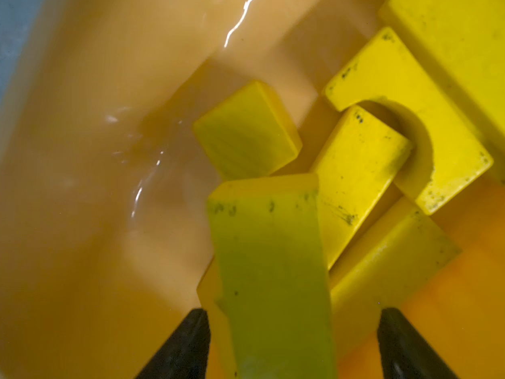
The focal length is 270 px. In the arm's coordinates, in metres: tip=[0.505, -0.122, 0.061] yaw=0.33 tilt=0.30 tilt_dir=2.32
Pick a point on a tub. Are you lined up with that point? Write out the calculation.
Tub: pixel (78, 64)
Going straight down, the gripper lands at: (293, 316)
Error right in the picture ≈ -0.055 m
Error up in the picture ≈ 0.078 m
Picture right, in the arm's axes = (cos(yaw), sin(yaw)) = (cos(0.33), sin(0.33)) = (0.946, 0.324)
Picture up, in the arm's axes = (-sin(yaw), cos(yaw)) = (-0.324, 0.946)
Move = error right × picture right + error up × picture up = -0.055 × (0.946, 0.324) + 0.078 × (-0.324, 0.946) = (-0.077, 0.056) m
New position = tip + move = (0.505, -0.122) + (-0.077, 0.056) = (0.428, -0.066) m
Length of the move = √((-0.077)² + 0.056²) = 0.095 m
Lined up (within 0.02 m)? 0.095 ≥ 0.02, so no
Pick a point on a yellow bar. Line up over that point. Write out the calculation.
Yellow bar: pixel (266, 244)
Going straight down, the gripper lands at: (293, 316)
Error right in the picture ≈ -0.005 m
Error up in the picture ≈ 0.035 m
Picture right, in the arm's axes = (cos(yaw), sin(yaw)) = (cos(0.33), sin(0.33)) = (0.946, 0.324)
Picture up, in the arm's axes = (-sin(yaw), cos(yaw)) = (-0.324, 0.946)
Move = error right × picture right + error up × picture up = -0.005 × (0.946, 0.324) + 0.035 × (-0.324, 0.946) = (-0.016, 0.031) m
New position = tip + move = (0.505, -0.122) + (-0.016, 0.031) = (0.489, -0.091) m
Length of the move = √((-0.016)² + 0.031²) = 0.035 m
Lined up before moving (within 0.02 m)? 0.035 ≥ 0.02, so no
